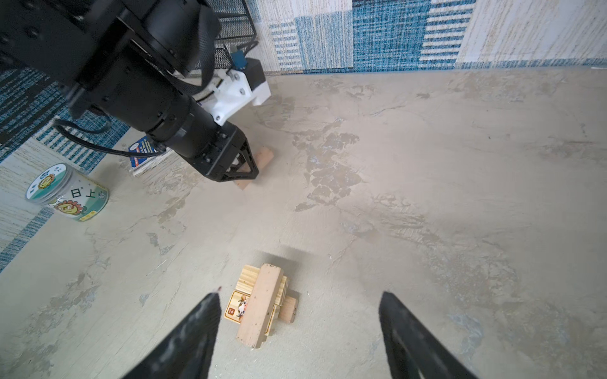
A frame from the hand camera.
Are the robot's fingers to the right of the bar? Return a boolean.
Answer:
True
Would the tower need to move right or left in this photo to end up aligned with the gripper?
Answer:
right
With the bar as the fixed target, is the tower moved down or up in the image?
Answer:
up
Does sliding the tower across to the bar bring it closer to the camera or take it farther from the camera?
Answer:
farther
